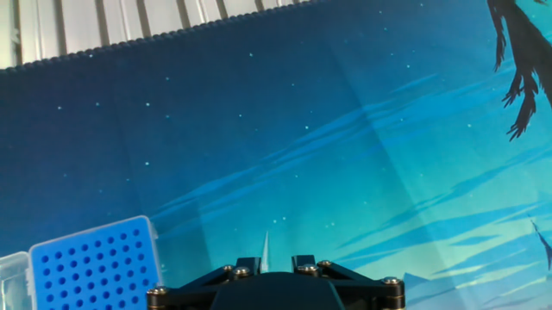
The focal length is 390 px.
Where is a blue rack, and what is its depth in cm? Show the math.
Pixel: (95, 267)
Edges: (32, 275), (158, 260)
Size in the image = √((158 − 32)² + (275 − 260)²) = 127 px
Physical size ≈ 8.5 cm
Distance from the camera = focal length × physical size ÷ size in the image = 390 × 8.5 ÷ 127 = 26.1 cm
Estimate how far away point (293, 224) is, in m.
0.331
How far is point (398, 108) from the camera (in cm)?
38.3
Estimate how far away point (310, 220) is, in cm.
33.3
